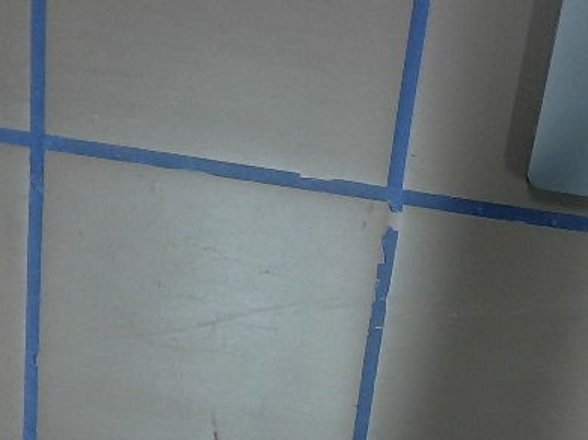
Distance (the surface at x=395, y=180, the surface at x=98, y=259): 21.0 centimetres
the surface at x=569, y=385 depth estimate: 45.2 centimetres
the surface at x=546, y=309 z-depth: 44.6 centimetres
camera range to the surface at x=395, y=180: 44.9 centimetres
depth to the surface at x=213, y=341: 49.1 centimetres
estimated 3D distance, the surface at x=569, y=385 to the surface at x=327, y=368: 16.5 centimetres
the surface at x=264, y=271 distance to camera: 47.6 centimetres
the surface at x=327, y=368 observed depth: 48.0 centimetres
